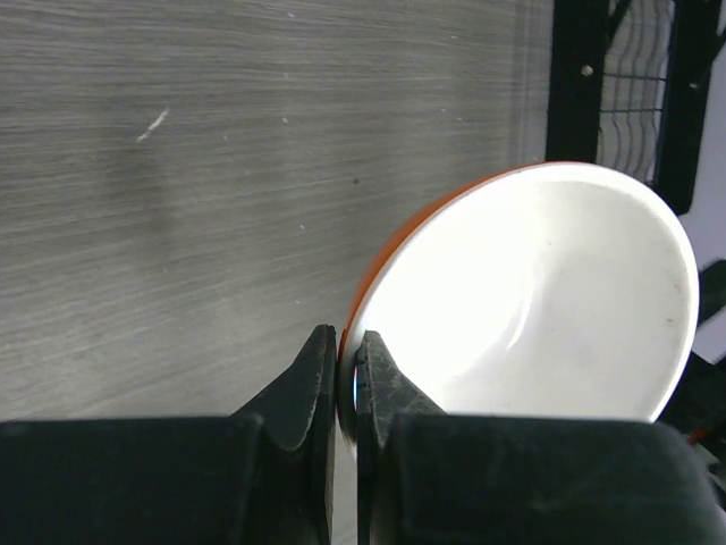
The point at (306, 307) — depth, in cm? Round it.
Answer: 35
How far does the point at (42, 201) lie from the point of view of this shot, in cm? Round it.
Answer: 23
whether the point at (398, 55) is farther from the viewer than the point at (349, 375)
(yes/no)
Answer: yes
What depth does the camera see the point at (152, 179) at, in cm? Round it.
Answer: 26
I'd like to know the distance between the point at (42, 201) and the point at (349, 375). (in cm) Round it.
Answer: 21
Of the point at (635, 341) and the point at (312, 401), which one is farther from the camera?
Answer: point at (635, 341)
